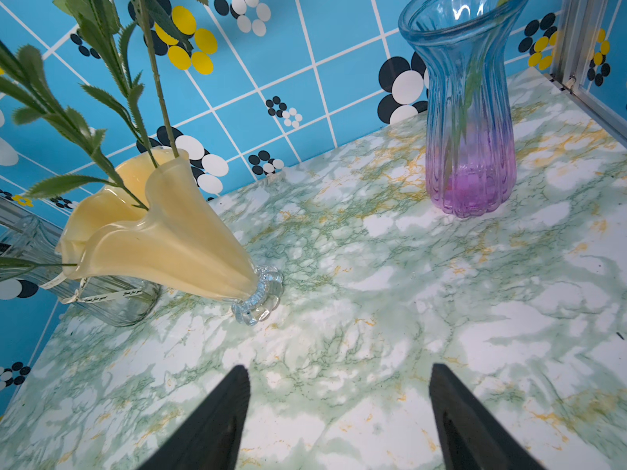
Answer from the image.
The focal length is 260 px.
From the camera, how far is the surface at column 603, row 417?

0.192m

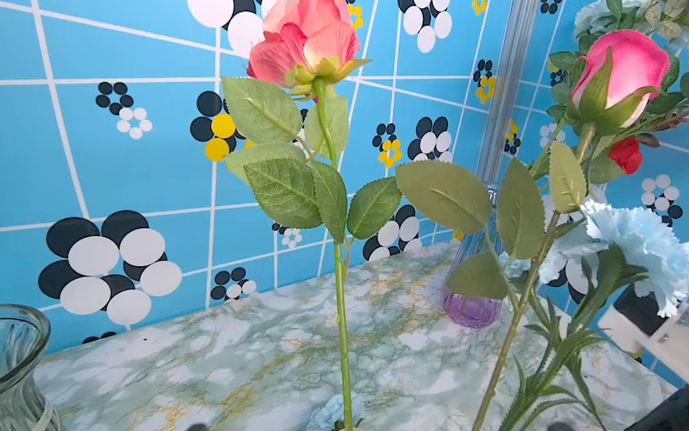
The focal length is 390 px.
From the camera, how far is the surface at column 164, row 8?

0.486m

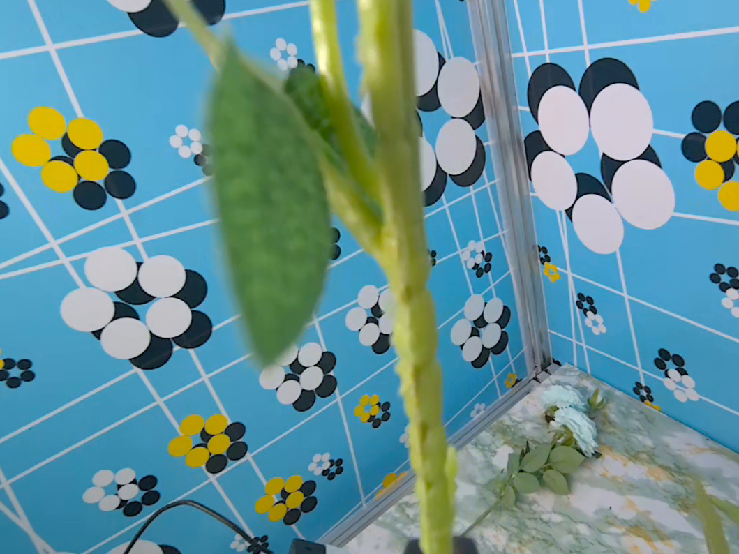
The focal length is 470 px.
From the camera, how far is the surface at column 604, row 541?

0.574m

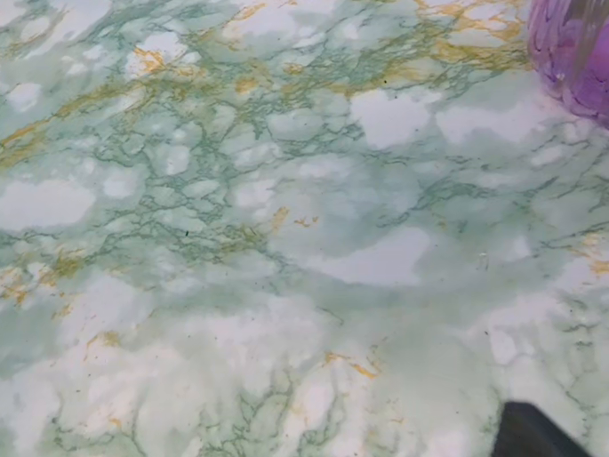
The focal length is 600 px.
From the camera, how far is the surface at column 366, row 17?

0.418m

